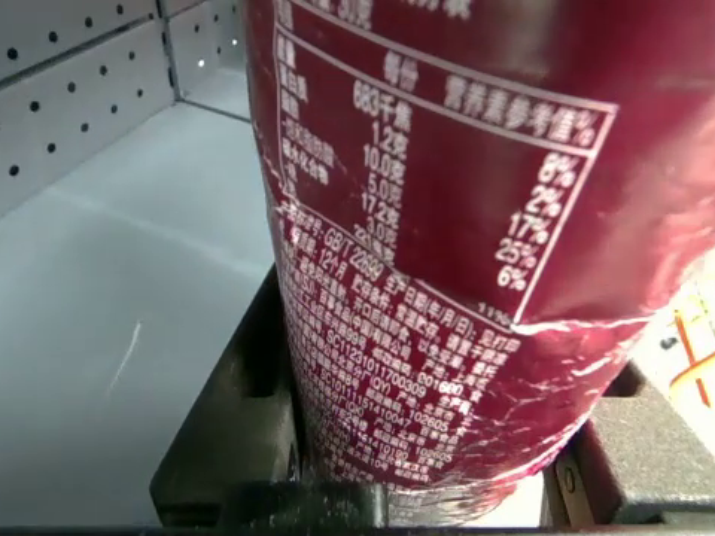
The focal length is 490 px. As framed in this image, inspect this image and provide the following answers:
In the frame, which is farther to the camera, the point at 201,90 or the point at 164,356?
the point at 201,90

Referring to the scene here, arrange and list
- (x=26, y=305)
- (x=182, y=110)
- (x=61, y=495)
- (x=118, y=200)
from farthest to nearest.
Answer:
1. (x=182, y=110)
2. (x=118, y=200)
3. (x=26, y=305)
4. (x=61, y=495)

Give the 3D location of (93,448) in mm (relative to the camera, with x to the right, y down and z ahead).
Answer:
(-91, 63, 168)

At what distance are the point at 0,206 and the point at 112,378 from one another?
126mm

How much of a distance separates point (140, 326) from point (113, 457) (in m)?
0.057

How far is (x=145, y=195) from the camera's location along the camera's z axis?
0.265m

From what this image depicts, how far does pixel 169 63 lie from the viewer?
32.8 cm

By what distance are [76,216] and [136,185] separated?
0.036m

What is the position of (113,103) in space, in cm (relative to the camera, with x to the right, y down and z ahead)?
(-14.5, -9.8, 29.3)

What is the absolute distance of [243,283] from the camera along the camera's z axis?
0.756 feet

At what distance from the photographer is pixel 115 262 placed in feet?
0.750

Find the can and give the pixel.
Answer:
(461, 224)

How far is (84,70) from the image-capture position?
0.892ft

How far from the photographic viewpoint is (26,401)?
0.582 feet

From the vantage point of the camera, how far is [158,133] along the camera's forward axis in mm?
308

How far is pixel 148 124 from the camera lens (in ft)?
1.025

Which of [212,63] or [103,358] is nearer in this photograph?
[103,358]

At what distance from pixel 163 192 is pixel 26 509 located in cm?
16.5
